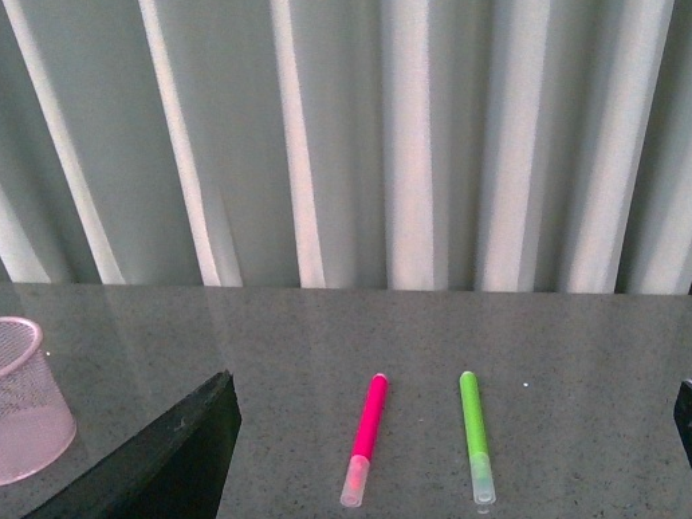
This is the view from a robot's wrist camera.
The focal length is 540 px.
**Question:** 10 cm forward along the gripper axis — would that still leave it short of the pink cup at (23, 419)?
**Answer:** Yes.

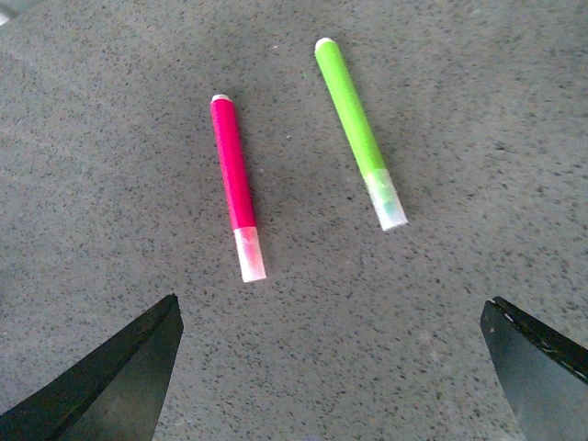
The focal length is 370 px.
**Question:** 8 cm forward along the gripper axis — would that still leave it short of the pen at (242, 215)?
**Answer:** Yes.

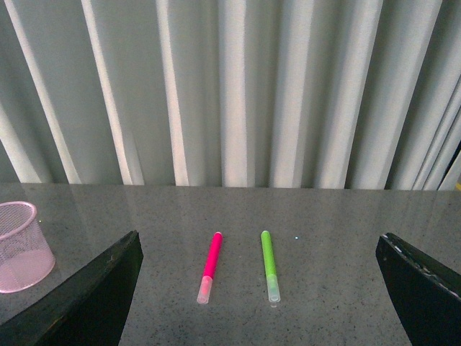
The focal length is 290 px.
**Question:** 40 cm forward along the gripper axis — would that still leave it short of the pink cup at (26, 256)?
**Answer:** No.

